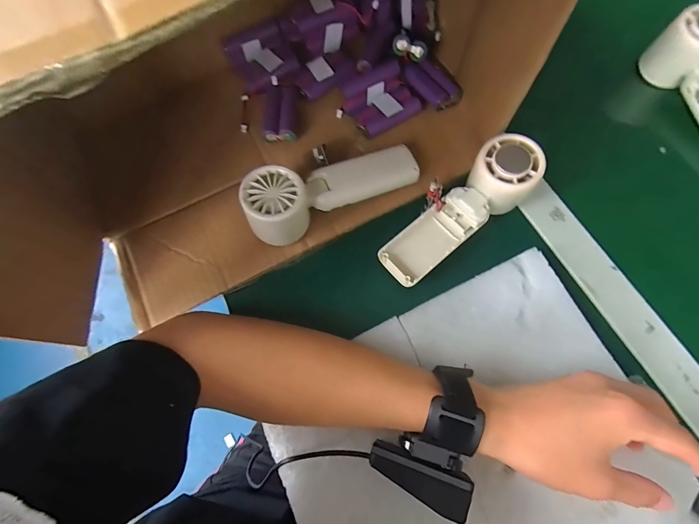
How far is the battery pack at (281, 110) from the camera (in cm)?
35.8
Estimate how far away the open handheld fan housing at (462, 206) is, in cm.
31.1
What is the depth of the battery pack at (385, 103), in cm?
35.1
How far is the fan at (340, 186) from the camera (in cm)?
30.6
